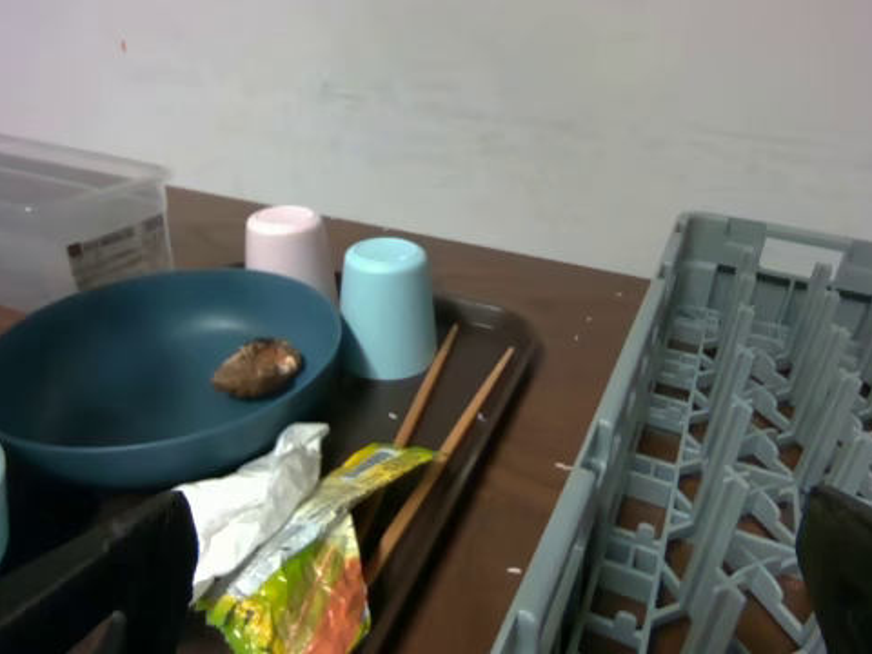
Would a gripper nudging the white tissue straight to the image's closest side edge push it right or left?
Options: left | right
left
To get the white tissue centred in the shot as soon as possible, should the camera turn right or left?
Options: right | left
left
